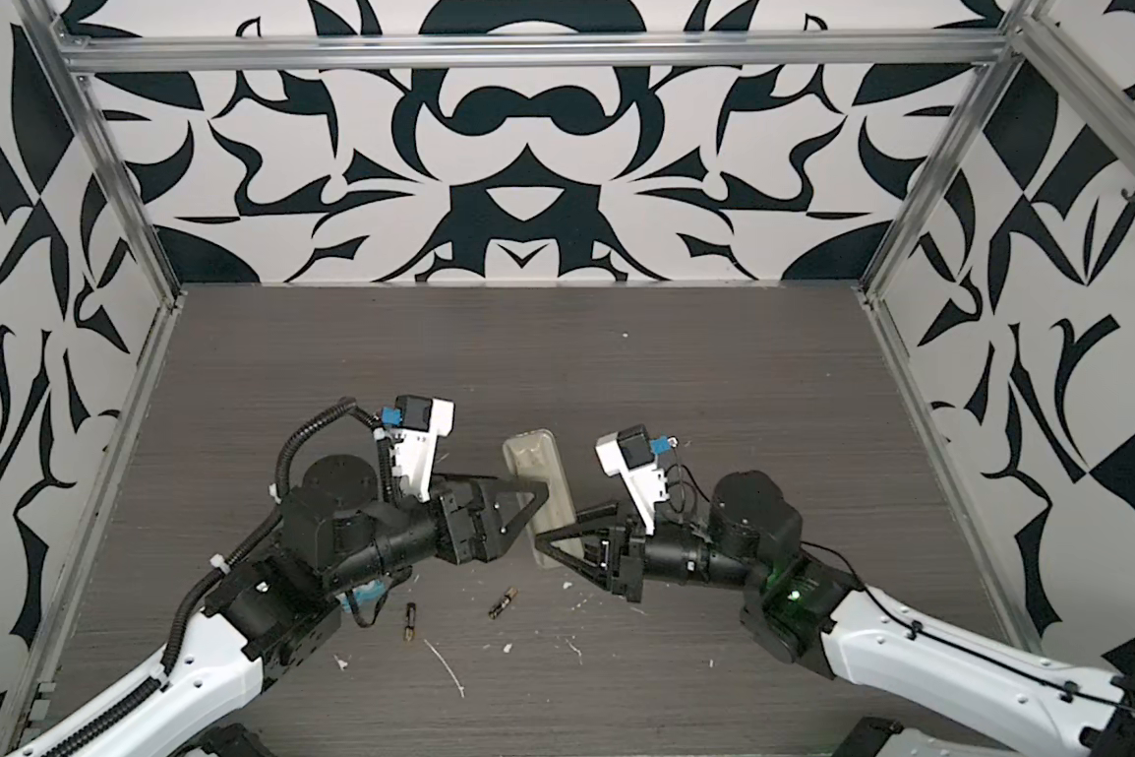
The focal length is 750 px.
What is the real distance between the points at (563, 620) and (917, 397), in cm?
68.6
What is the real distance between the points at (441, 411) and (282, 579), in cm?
19.0
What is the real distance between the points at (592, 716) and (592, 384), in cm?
46.1
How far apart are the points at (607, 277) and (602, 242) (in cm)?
7.1
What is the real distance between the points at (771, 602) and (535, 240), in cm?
70.8
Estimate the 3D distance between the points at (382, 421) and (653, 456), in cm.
24.5
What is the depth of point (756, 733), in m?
0.806
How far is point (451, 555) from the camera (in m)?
0.628
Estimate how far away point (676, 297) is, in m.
1.253
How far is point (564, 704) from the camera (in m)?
0.824
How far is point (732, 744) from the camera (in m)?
0.801
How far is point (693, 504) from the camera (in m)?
0.657
